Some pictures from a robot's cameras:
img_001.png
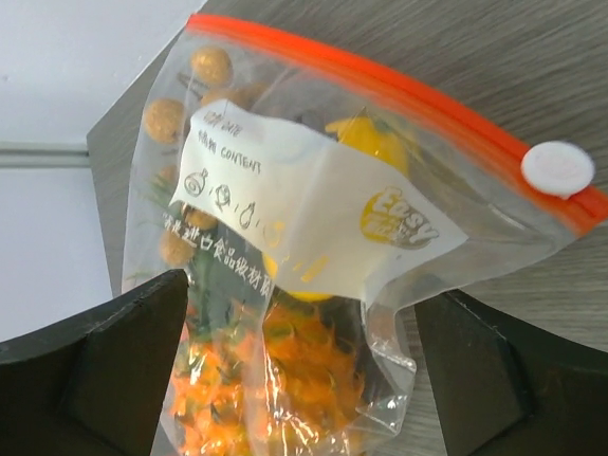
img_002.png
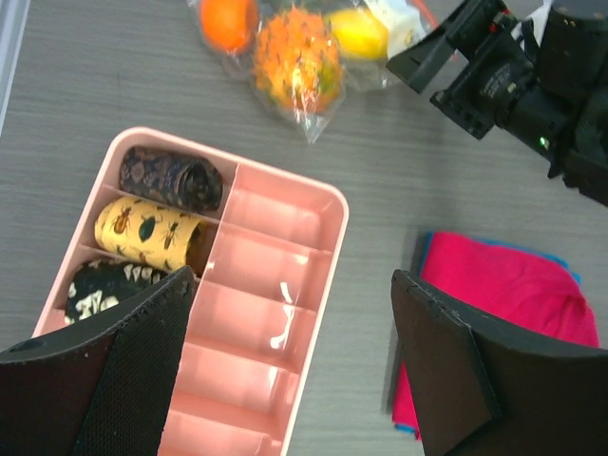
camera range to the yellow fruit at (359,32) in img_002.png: 0.422 m
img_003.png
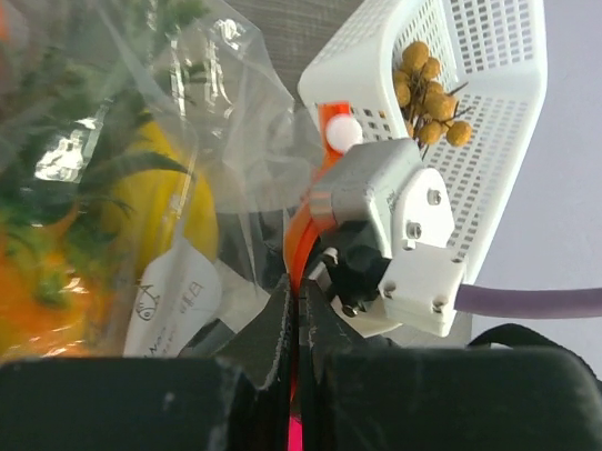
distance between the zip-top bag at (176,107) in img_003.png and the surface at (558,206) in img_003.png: 0.634 m
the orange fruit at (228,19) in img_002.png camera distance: 0.402 m
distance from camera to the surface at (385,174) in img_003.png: 0.131 m
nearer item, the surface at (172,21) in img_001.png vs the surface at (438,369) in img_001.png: the surface at (438,369) in img_001.png
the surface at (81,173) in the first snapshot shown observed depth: 0.619 m
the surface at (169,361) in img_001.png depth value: 0.134 m
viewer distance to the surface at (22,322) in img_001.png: 0.549 m
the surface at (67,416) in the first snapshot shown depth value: 0.077 m
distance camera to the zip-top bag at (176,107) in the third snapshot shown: 0.269 m
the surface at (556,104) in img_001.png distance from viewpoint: 0.156 m
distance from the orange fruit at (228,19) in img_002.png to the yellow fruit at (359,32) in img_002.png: 0.147 m
